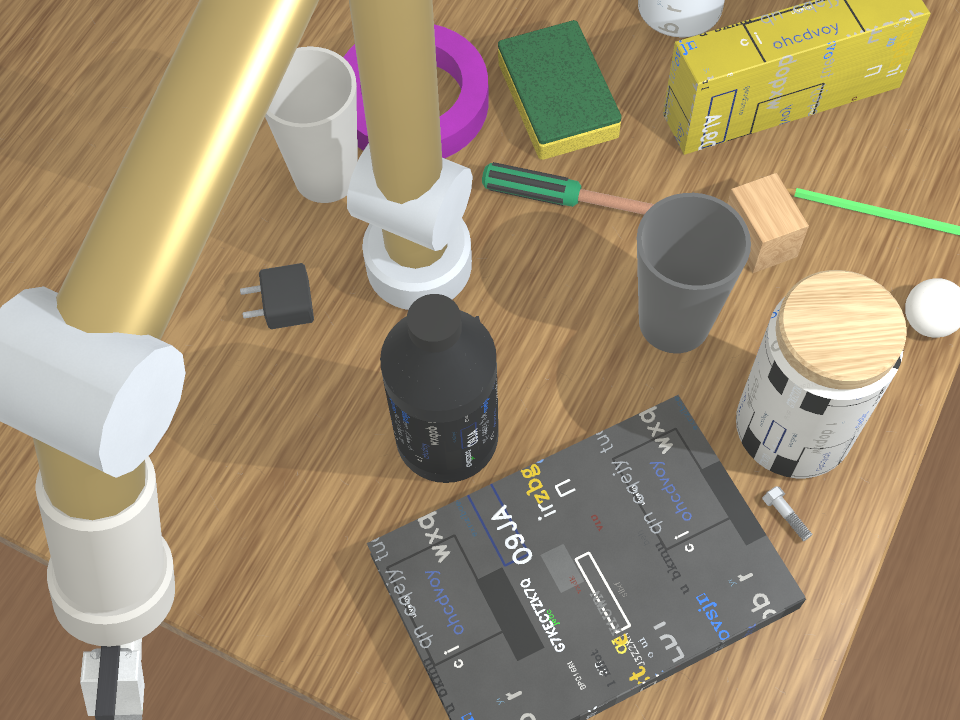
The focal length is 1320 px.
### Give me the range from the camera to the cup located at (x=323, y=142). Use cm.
88.0

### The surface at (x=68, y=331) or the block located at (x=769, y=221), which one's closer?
surface at (x=68, y=331)

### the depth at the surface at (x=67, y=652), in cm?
177.2

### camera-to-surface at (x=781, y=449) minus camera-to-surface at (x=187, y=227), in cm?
29.5

